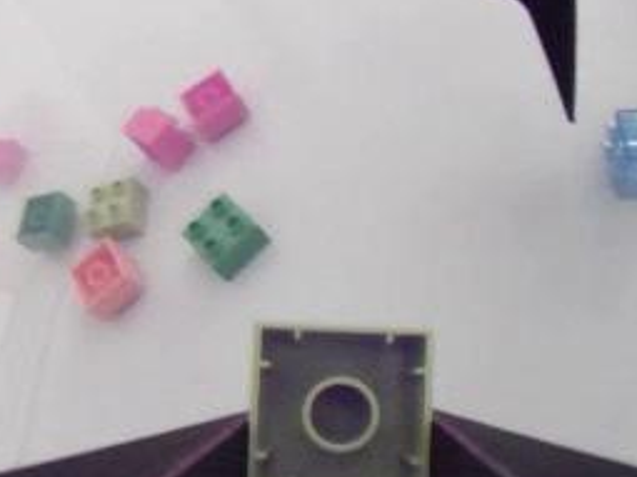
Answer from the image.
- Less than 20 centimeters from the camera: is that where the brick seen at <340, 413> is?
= Yes
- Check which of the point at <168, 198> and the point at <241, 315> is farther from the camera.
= point at <168, 198>
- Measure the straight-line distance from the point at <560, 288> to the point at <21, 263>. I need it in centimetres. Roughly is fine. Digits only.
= 33
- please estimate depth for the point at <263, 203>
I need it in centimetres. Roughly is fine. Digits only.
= 31
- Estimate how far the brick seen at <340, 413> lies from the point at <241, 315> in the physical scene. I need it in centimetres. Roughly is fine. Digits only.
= 19
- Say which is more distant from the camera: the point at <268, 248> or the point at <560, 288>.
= point at <268, 248>
